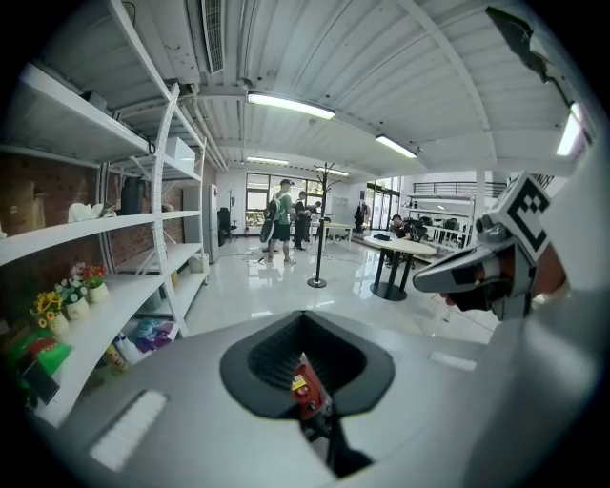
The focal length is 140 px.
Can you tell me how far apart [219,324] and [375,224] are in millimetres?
6008

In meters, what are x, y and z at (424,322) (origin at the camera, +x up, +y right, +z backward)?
(-0.886, 1.355, -1.211)

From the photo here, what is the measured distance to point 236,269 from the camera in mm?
2429

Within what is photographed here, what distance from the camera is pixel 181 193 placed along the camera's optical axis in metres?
2.101

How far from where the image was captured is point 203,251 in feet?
5.543

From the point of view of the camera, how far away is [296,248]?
13.816 feet

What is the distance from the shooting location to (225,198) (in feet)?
15.822

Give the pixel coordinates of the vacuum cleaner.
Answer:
(303, 389)

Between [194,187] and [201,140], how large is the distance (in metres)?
1.094

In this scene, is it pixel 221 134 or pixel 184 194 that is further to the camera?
pixel 221 134

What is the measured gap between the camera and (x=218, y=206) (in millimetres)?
4790

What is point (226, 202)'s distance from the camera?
486.3cm

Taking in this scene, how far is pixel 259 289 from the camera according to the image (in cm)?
185.2

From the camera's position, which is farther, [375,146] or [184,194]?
[375,146]

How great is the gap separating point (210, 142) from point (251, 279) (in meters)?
3.070

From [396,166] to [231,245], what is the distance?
587.8 cm

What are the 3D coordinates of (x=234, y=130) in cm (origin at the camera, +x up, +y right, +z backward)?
(262.0, -157.8, -261.3)

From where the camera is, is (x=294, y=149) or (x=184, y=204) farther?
(x=294, y=149)
